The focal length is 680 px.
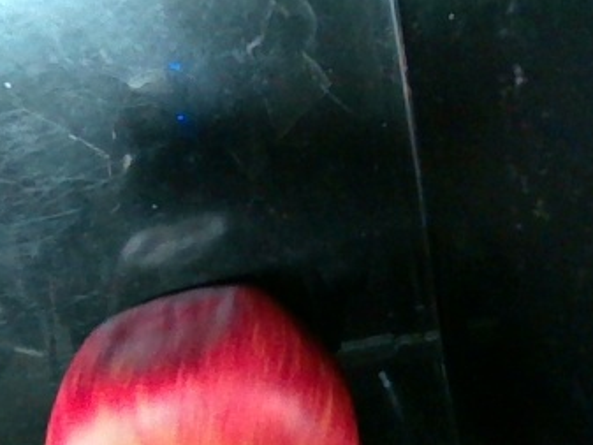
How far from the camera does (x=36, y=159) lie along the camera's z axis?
0.165 metres

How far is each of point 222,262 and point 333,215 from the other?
1.24 inches

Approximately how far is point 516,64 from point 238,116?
7.3 cm

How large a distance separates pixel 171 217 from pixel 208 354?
5.3 cm

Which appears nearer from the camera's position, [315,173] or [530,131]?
[530,131]

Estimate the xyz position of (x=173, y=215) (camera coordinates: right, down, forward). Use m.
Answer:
(-0.032, -0.002, 0.173)

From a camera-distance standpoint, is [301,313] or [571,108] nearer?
[571,108]

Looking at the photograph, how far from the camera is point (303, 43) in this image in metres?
0.166

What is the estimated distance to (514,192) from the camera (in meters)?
0.129

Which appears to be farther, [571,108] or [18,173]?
[18,173]

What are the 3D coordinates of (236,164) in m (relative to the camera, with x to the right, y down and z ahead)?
(-0.015, -0.015, 0.172)

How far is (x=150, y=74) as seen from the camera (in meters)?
0.163

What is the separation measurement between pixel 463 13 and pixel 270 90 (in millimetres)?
52

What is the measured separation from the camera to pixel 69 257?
17.3cm

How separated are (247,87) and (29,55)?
0.052 metres

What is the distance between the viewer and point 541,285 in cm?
12.8

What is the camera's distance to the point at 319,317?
0.186m

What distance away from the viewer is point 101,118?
16.4 centimetres

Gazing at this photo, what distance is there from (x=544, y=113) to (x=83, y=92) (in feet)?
0.343

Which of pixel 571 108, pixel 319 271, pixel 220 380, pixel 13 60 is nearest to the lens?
pixel 571 108

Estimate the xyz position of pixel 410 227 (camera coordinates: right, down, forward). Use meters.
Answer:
(0.030, 0.001, 0.182)

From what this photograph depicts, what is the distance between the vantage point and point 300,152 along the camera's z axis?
0.567ft

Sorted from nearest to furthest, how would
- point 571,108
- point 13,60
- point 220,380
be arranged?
point 571,108 → point 220,380 → point 13,60
